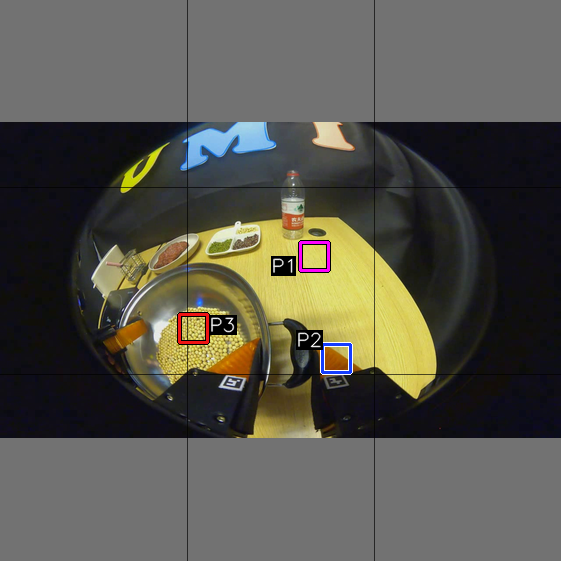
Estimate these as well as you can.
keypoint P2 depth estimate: 9.0 centimetres.
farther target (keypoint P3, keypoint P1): Keypoint P1.
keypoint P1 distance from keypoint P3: 30.2 centimetres.
